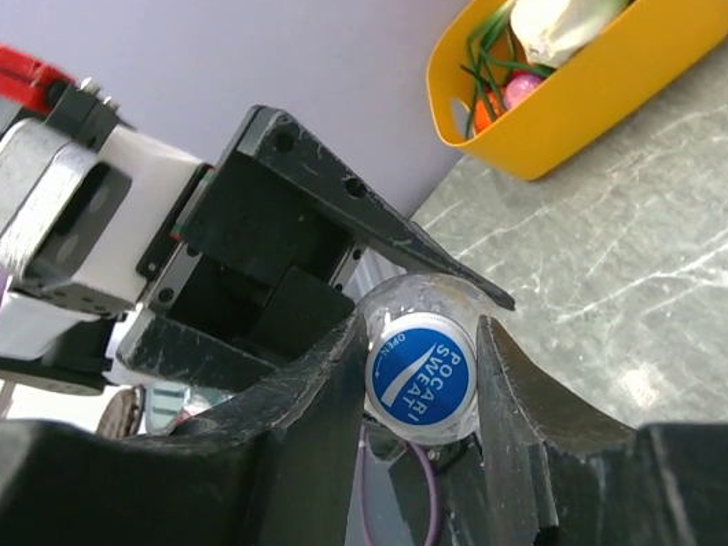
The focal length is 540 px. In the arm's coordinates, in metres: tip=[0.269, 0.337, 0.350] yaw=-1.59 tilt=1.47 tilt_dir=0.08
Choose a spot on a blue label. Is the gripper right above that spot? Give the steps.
Blue label: at (419, 369)
Where the gripper would land: (420, 329)
Offset right in the image: about 0.004 m
Offset up in the image: about -0.014 m
Image right, in the arm's axes = (cos(yaw), sin(yaw)) = (cos(-1.59), sin(-1.59)) = (-0.019, -1.000)
Image up, in the arm's axes = (-sin(yaw), cos(yaw)) = (1.000, -0.019)
Move = offset right * image right + offset up * image up = 0.004 * (-0.019, -1.000) + (-0.014) * (1.000, -0.019) = (-0.014, -0.004) m
New position = tip + move = (0.269, 0.337) + (-0.014, -0.004) = (0.255, 0.333) m
Length of the move = sqrt((-0.014)^2 + (-0.004)^2) = 0.015 m
Lined up (within 0.02 m)? 0.015 < 0.02, so yes
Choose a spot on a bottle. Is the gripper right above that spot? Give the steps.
Bottle: at (422, 317)
Where the gripper would land: (420, 329)
Offset right in the image: about 0.009 m
Offset up in the image: about -0.002 m
Image right, in the arm's axes = (cos(yaw), sin(yaw)) = (cos(-1.59), sin(-1.59)) = (-0.019, -1.000)
Image up, in the arm's axes = (-sin(yaw), cos(yaw)) = (1.000, -0.019)
Move = offset right * image right + offset up * image up = 0.009 * (-0.019, -1.000) + (-0.002) * (1.000, -0.019) = (-0.002, -0.009) m
New position = tip + move = (0.269, 0.337) + (-0.002, -0.009) = (0.267, 0.328) m
Length of the move = sqrt((-0.002)^2 + (-0.009)^2) = 0.009 m
Lined up (within 0.02 m)? 0.009 < 0.02, so yes
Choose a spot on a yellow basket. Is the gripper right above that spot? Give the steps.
Yellow basket: at (684, 14)
Where the gripper would land: (420, 329)
Offset right in the image: about 0.048 m
Offset up in the image: about 0.361 m
Image right, in the arm's axes = (cos(yaw), sin(yaw)) = (cos(-1.59), sin(-1.59)) = (-0.019, -1.000)
Image up, in the arm's axes = (-sin(yaw), cos(yaw)) = (1.000, -0.019)
Move = offset right * image right + offset up * image up = 0.048 * (-0.019, -1.000) + 0.361 * (1.000, -0.019) = (0.360, -0.055) m
New position = tip + move = (0.269, 0.337) + (0.360, -0.055) = (0.629, 0.282) m
Length of the move = sqrt(0.360^2 + (-0.055)^2) = 0.364 m
Lined up (within 0.02 m)? 0.364 >= 0.02, so no
